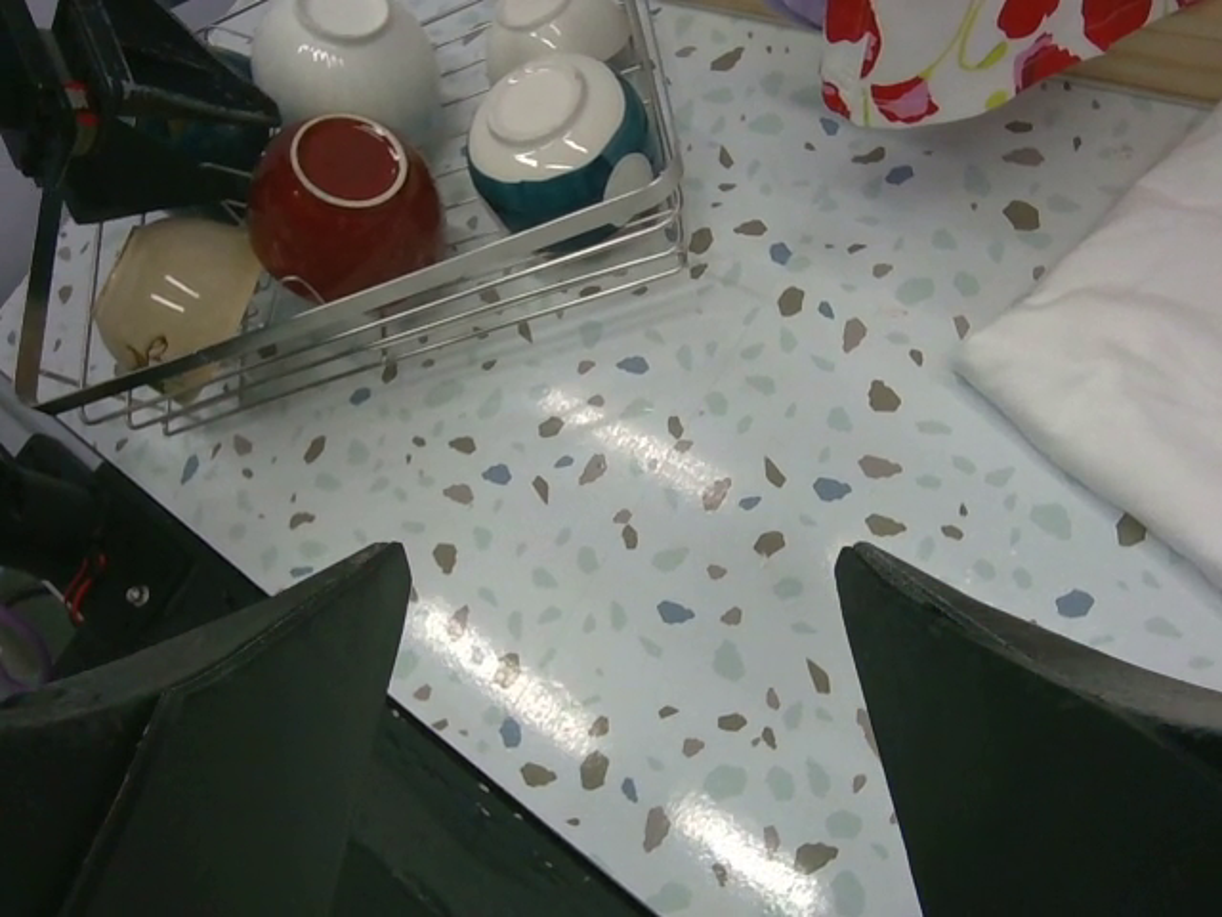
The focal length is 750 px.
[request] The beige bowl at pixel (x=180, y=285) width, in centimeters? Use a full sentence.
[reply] The beige bowl at pixel (x=180, y=285) is approximately 9.3 cm in width.
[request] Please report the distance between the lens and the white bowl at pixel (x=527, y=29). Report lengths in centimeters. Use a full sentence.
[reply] The distance between the lens and the white bowl at pixel (x=527, y=29) is 46.2 cm.
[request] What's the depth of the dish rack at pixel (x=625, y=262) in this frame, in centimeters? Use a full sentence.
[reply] The depth at the dish rack at pixel (x=625, y=262) is 46.6 cm.
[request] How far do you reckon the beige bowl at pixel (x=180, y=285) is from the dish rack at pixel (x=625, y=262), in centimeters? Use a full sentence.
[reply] From the beige bowl at pixel (x=180, y=285) to the dish rack at pixel (x=625, y=262) it is 25.4 cm.
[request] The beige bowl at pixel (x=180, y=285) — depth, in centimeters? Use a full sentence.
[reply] The beige bowl at pixel (x=180, y=285) has a depth from the camera of 41.2 cm.
